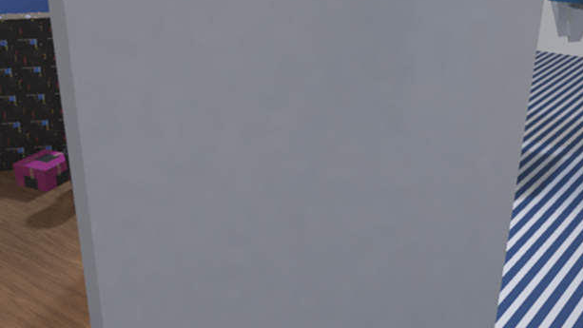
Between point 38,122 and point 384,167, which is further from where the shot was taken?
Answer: Point 38,122 is farther.
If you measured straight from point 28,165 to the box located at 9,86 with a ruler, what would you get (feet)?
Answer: About 0.5 ft apart.
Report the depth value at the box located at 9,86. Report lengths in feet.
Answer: Close to 4.2 ft.
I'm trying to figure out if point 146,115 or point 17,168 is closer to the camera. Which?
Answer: Point 146,115.
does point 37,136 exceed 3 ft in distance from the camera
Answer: yes
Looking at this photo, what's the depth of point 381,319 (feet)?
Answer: It's about 3.7 ft away.
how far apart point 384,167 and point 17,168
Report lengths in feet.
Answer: Approximately 2.3 ft.
